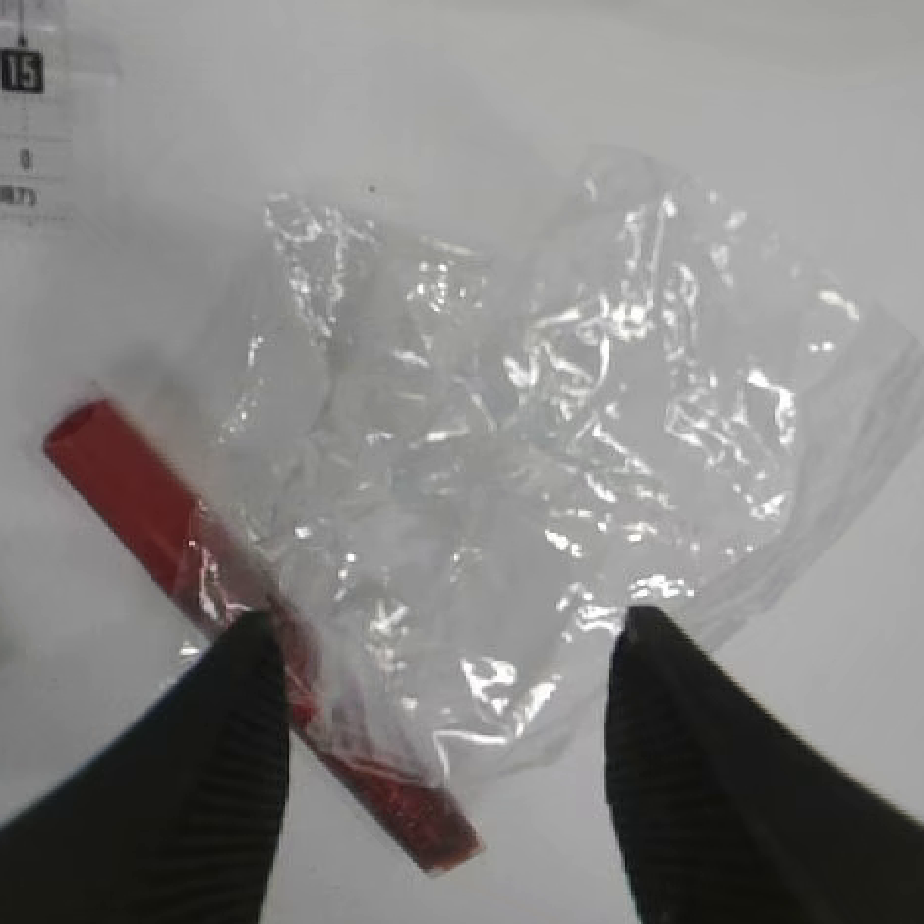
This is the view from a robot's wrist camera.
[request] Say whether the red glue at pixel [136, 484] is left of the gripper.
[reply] yes
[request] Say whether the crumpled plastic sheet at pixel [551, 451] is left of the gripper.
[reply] no
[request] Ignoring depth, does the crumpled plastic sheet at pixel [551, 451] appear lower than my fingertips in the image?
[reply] no
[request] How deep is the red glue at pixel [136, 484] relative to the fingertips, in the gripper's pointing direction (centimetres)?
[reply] 4 cm
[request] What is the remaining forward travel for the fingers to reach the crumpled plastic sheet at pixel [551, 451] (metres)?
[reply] 0.07 m
